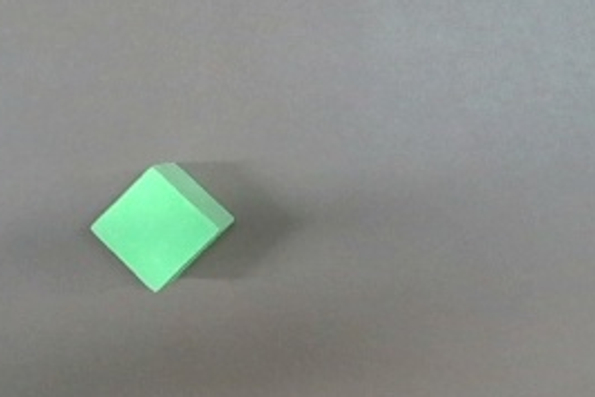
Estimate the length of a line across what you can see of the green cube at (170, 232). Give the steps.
Actual span ≈ 6.1 cm
Endpoints: (127, 189), (196, 258)
Span in pixels = √((196 - 127)² + (258 - 189)²) = 98 px
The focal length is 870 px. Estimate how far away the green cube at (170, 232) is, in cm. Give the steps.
Depth = focal length · actual span / span in pixels = 870 · 6.1 / 98 = 54.2 cm
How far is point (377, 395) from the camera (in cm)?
61.4
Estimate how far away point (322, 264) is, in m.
0.603
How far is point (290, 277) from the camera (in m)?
0.606
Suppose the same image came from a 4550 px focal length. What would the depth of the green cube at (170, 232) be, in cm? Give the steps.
Depth = focal length · actual span / span in pixels = 4550 · 6.1 / 98 = 283.2 cm
